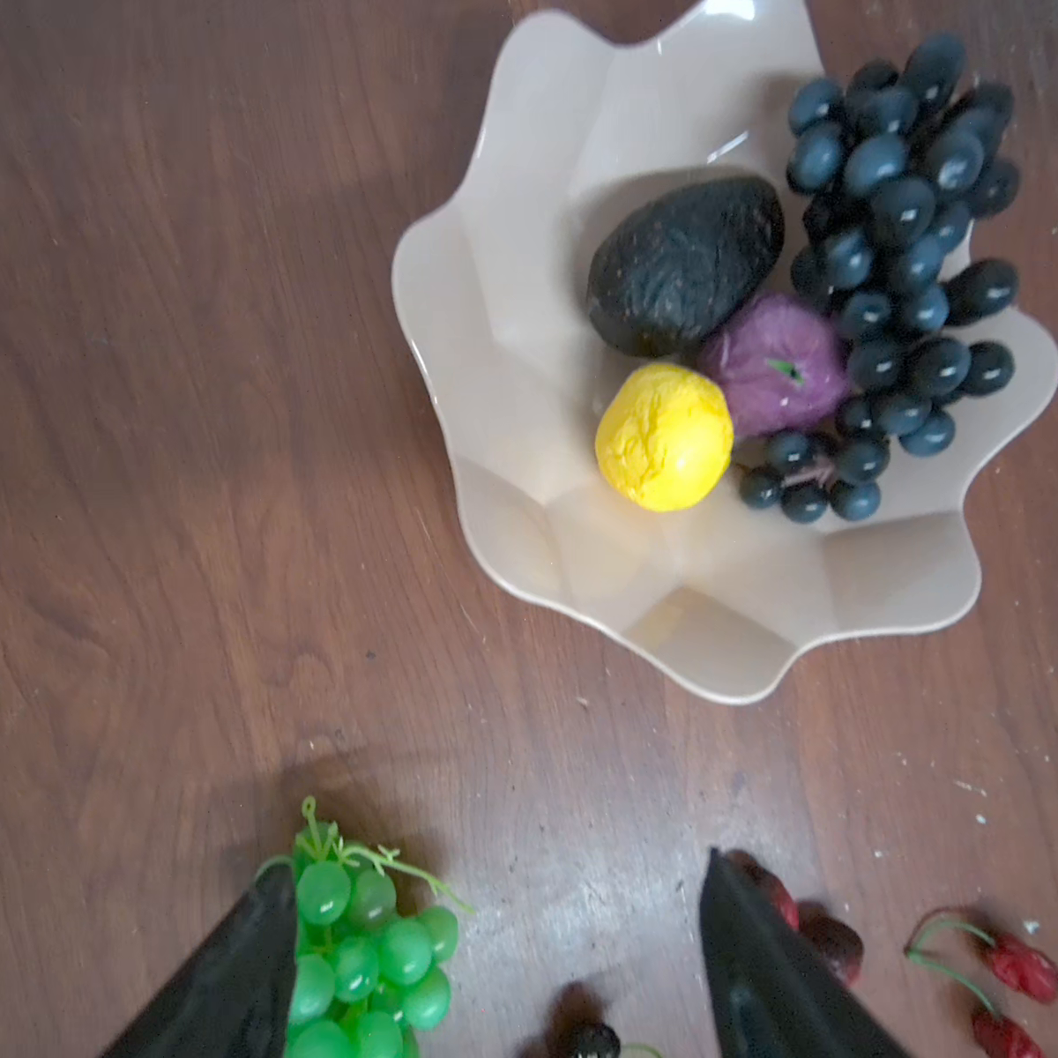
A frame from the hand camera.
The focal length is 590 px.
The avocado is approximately 5.2 cm in width.
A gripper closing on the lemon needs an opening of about 5.0 cm.
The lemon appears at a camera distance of 22.3 cm.
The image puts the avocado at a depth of 21.8 cm.
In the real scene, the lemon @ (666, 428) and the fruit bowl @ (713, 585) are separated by 7.2 cm, point to point.
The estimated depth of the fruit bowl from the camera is 25.5 cm.
